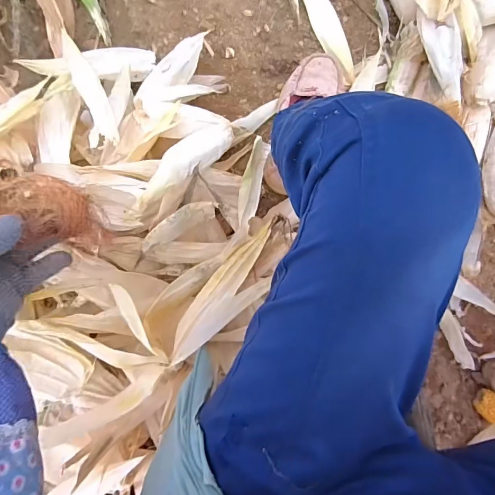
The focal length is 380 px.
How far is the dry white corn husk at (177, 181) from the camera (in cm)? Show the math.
Opposite edges: (227, 123), (141, 223)
Physical span: about 18.2 cm
Apparent span = sqrt((227 - 141)^2 + (223 - 123)^2) = 132 px
Distance = focal length * physical span / apparent span = 380 * 18.2 / 132 = 52.4 cm
